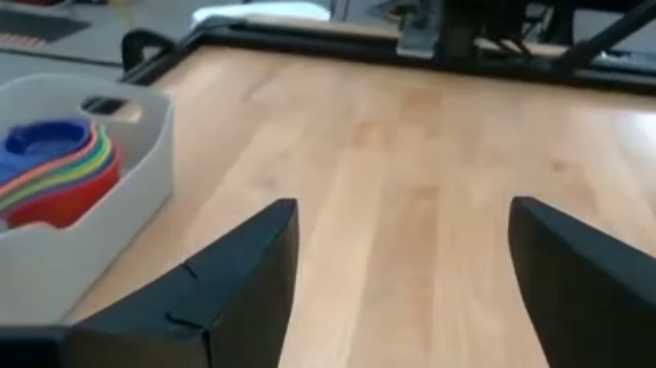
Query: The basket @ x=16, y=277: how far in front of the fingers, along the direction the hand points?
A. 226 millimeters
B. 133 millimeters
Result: B
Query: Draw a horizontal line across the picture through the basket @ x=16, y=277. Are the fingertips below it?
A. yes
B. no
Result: B
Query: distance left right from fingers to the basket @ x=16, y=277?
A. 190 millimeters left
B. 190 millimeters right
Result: A
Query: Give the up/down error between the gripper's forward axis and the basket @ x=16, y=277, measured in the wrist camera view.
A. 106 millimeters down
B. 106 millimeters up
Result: A
